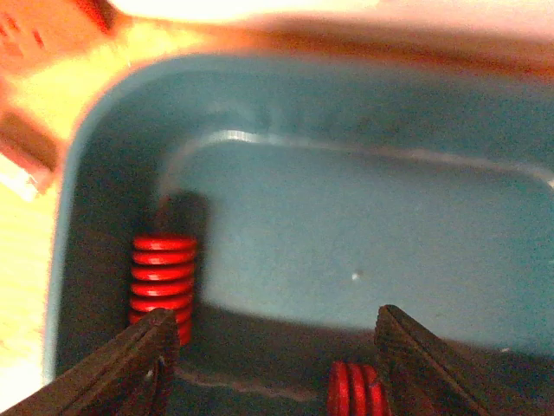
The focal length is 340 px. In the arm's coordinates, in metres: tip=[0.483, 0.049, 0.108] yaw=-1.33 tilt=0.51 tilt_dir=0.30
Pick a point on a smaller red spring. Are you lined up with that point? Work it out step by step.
Smaller red spring: at (162, 270)
Where the gripper would land: (284, 274)
Gap right in the image ≈ -0.055 m
Gap up in the image ≈ 0.006 m
Image right, in the arm's axes = (cos(yaw), sin(yaw)) = (cos(-1.33), sin(-1.33)) = (0.238, -0.971)
Image up, in the arm's axes = (-sin(yaw), cos(yaw)) = (0.971, 0.238)
Move = gap right × image right + gap up × image up = -0.055 × (0.238, -0.971) + 0.006 × (0.971, 0.238) = (-0.007, 0.055) m
Target = tip + move = (0.483, 0.049) + (-0.007, 0.055) = (0.476, 0.104) m
Distance to move = √((-0.007)² + 0.055²) = 0.055 m
Lined up (within 0.02 m)? 0.055 ≥ 0.02, so no
